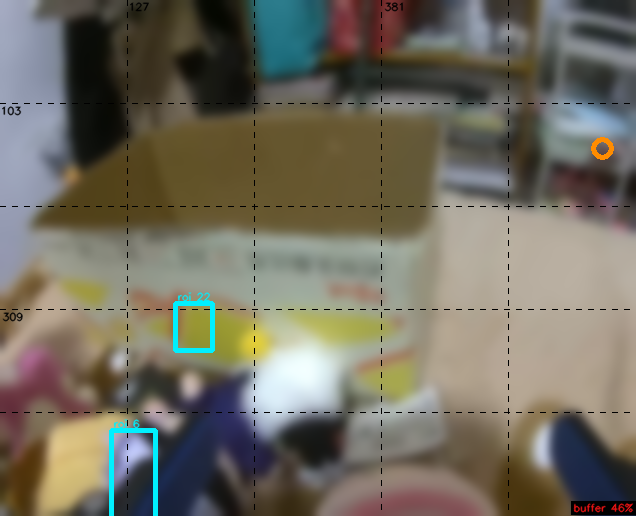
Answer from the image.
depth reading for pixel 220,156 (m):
0.315
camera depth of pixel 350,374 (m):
0.208
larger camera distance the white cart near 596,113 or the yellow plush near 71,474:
white cart
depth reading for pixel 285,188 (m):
0.315
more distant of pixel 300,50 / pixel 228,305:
pixel 300,50
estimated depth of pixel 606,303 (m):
0.246
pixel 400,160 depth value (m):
0.273
